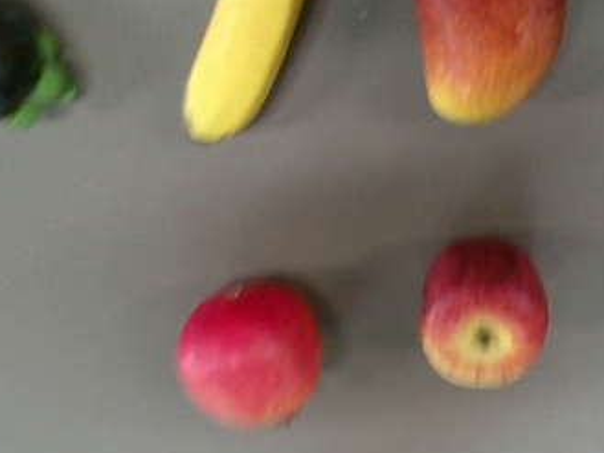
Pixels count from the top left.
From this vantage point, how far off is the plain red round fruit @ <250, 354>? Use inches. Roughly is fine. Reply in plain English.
Approximately 15 in.
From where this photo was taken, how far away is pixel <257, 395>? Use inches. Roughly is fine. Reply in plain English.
15 in from the camera.
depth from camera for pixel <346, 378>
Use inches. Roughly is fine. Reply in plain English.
Pixel <346, 378> sits about 18 in away.
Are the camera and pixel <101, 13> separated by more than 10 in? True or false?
True.
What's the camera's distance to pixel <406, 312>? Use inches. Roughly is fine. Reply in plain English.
Pixel <406, 312> sits about 16 in away.
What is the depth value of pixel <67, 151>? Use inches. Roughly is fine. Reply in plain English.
About 16 in.
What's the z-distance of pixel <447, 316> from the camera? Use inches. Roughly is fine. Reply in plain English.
14 in, roughly.
